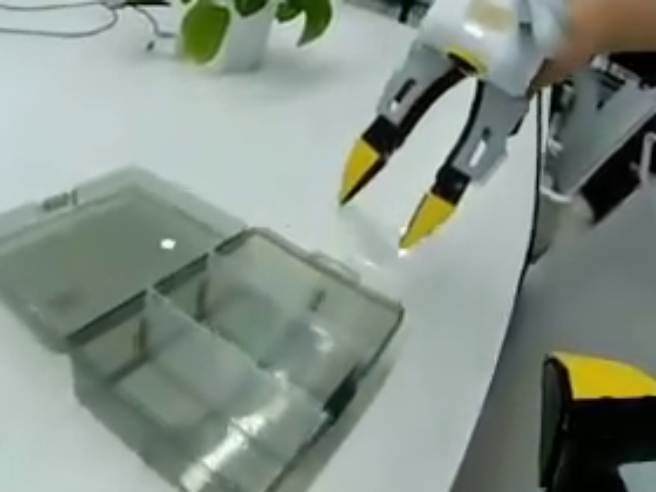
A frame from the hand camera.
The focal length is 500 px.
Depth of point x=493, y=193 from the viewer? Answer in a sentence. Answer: Seen from the camera, point x=493, y=193 lies at a depth of 619 mm.
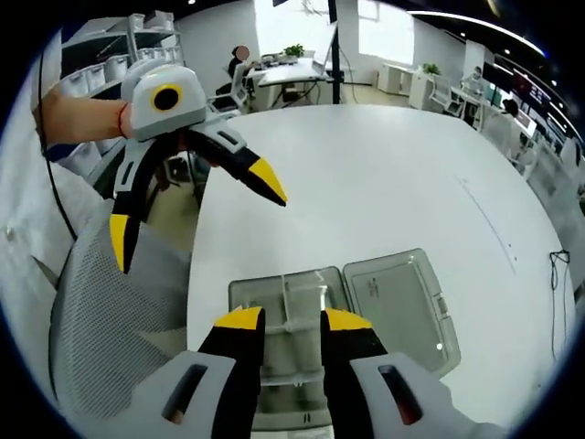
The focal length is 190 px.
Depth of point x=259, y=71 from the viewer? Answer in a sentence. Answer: Seen from the camera, point x=259, y=71 lies at a depth of 1629 mm.
